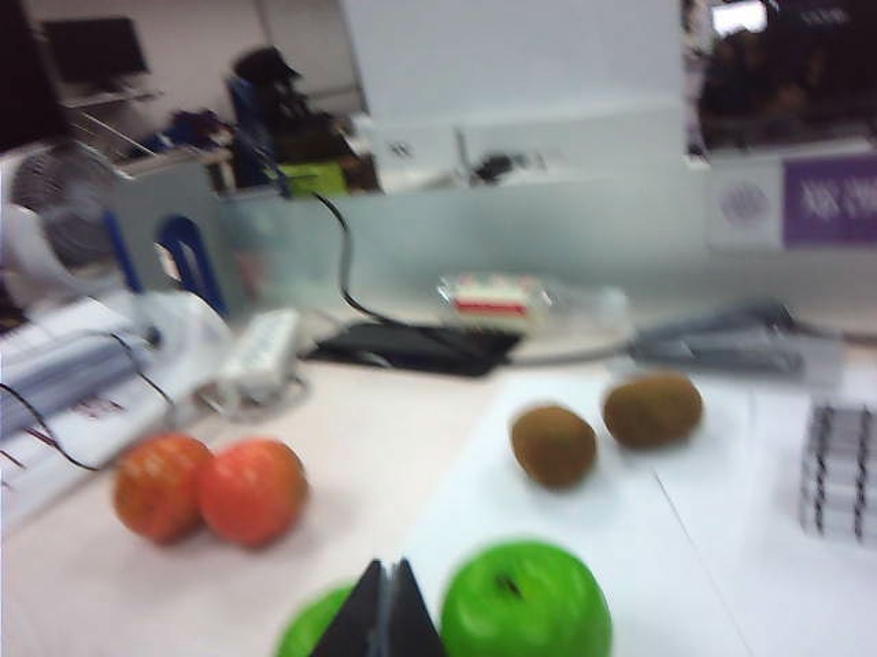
Does the kiwi at (x=552, y=441) measure less than 4 cm in width? -> Nope
The kiwi at (x=552, y=441) is the goal: which vertical direction on screen gets the apple at (x=522, y=598) there? -> Up
Relative to where the apple at (x=522, y=598) is, is the kiwi at (x=552, y=441) closer to the lens or farther from it? -> Farther
